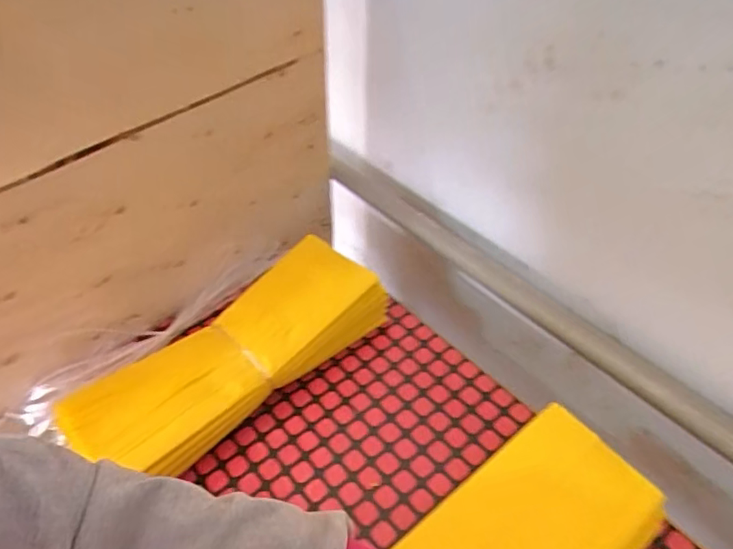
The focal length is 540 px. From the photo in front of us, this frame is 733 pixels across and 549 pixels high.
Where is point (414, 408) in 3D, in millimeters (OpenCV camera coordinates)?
(55, 152, 613)

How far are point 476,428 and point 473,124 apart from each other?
45.3cm

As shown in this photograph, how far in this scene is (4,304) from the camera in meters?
0.570

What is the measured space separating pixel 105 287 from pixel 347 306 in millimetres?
293

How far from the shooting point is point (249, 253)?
0.819 m

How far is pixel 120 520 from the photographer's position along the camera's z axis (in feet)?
0.945

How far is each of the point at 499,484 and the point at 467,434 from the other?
0.357ft

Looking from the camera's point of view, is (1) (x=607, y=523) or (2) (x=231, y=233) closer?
(1) (x=607, y=523)

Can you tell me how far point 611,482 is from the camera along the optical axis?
1.535 ft

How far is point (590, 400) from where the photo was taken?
2.409 feet

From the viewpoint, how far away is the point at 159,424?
0.558 metres

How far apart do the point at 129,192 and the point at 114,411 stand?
0.788ft

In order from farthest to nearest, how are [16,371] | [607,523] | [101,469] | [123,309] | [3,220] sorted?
[123,309]
[16,371]
[3,220]
[607,523]
[101,469]

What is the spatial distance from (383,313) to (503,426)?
204 mm

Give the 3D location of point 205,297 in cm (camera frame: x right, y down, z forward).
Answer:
(-23.3, 3.3, 78.0)

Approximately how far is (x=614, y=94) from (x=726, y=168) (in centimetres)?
18.5

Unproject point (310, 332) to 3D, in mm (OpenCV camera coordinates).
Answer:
(-65, 68, 631)

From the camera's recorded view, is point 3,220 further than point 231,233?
No

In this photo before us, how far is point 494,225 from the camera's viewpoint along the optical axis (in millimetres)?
1049

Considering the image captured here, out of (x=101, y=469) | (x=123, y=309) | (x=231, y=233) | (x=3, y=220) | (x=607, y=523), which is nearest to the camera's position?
(x=101, y=469)

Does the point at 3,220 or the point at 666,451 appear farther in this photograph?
the point at 666,451

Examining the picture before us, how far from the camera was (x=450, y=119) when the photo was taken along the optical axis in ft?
2.698

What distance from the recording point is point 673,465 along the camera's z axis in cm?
64.1
